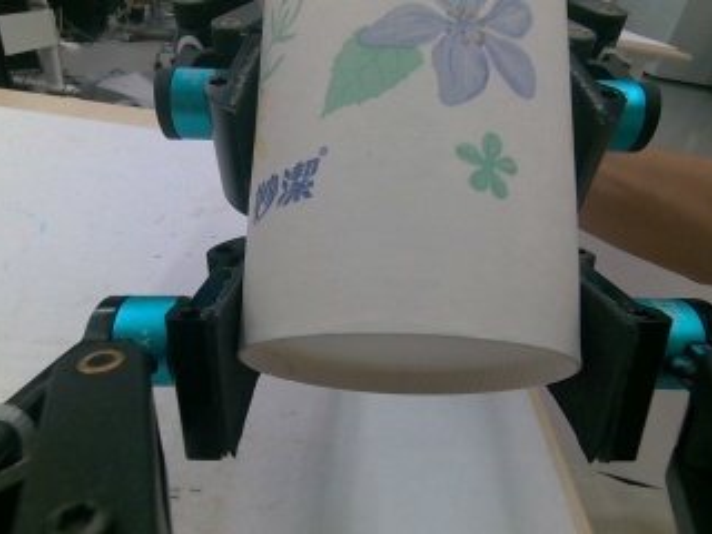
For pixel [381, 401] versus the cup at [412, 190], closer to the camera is the cup at [412, 190].
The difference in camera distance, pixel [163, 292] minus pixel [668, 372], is 20.6 centimetres.
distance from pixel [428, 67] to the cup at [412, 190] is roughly 1.9 centimetres
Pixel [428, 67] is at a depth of 7.0 centimetres.
